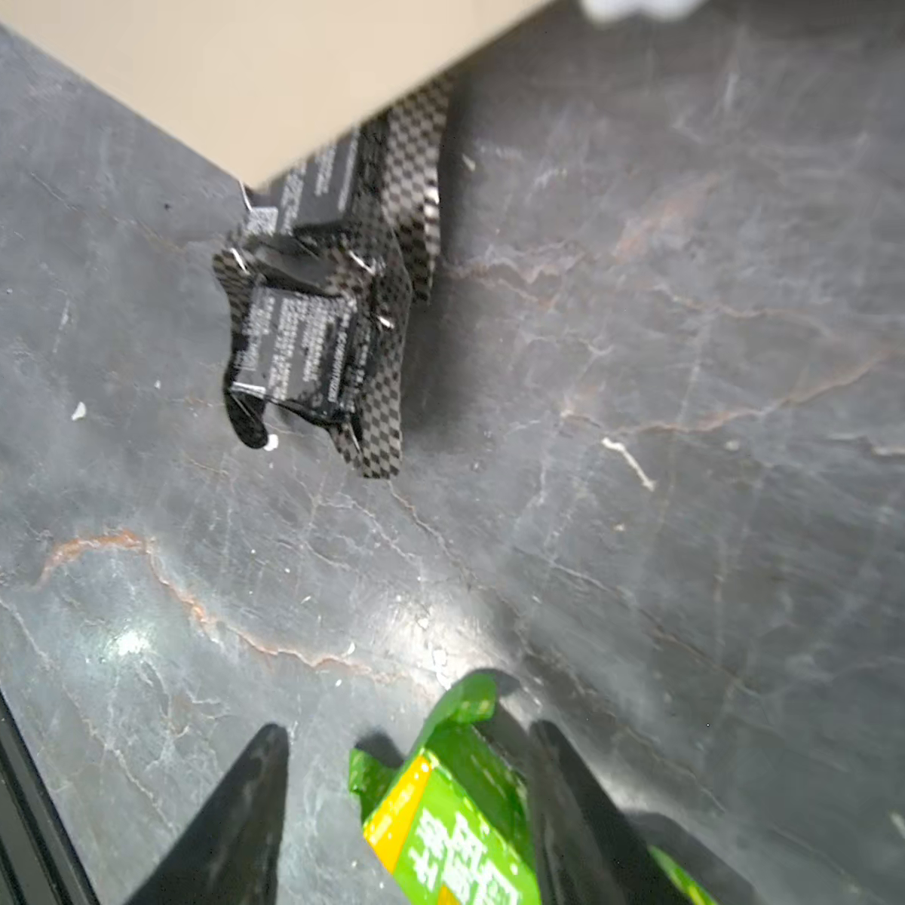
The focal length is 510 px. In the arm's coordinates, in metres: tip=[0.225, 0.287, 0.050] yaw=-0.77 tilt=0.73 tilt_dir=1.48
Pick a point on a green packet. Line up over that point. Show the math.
Green packet: pixel (452, 814)
Where the gripper would land: (490, 671)
Gap right in the image ≈ -0.003 m
Gap up in the image ≈ -0.025 m
Image right, in the arm's axes = (cos(yaw), sin(yaw)) = (cos(-0.77), sin(-0.77)) = (0.718, -0.696)
Image up, in the arm's axes = (-sin(yaw), cos(yaw)) = (0.696, 0.718)
Move = gap right × image right + gap up × image up = -0.003 × (0.718, -0.696) + (-0.025) × (0.696, 0.718) = (-0.020, -0.016) m
Target = tip + move = (0.225, 0.287) + (-0.020, -0.016) = (0.205, 0.271) m
Length of the move = √((-0.020)² + (-0.016)²) = 0.026 m
Already lined up (within 0.02 m)? 0.026 ≥ 0.02, so no
